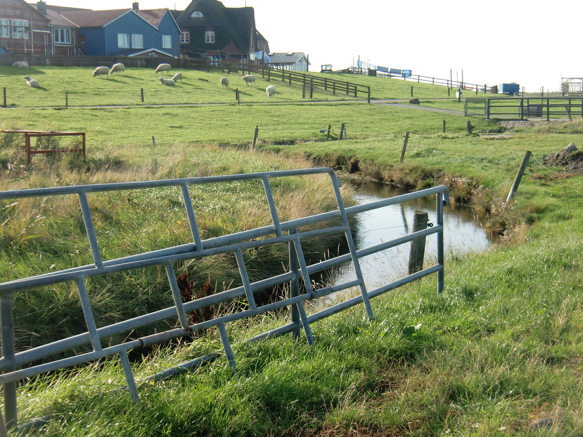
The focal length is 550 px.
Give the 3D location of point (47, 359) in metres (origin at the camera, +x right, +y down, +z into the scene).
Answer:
(-2.95, 1.71, 6.74)

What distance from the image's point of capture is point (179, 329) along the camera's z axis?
386cm

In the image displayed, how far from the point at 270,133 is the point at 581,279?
24853mm

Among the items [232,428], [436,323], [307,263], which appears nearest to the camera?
[232,428]

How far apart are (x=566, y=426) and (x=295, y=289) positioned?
236 cm

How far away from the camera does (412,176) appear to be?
19.7 metres

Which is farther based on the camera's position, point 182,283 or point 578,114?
point 578,114

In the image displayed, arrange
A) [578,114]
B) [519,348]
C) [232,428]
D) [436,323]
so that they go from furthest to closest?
[578,114]
[436,323]
[519,348]
[232,428]

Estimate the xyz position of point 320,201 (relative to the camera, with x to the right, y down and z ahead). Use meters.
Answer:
(0.74, -0.43, 13.97)

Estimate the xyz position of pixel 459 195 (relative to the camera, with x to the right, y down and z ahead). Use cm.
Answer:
(527, -71, 1720)

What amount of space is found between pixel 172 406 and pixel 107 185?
1531 millimetres

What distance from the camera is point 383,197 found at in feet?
58.1

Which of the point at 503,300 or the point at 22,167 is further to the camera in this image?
the point at 22,167

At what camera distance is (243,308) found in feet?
23.3

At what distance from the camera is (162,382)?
386 centimetres

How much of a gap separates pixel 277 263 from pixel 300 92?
46.3 metres

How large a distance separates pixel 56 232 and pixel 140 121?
23747 millimetres

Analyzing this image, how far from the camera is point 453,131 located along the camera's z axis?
3186 centimetres

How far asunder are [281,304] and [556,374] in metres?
2.11

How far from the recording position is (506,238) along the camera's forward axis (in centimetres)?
1193

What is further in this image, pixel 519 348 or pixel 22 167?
pixel 22 167

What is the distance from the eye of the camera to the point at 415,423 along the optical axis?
3604 mm

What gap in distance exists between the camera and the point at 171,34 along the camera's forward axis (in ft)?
227
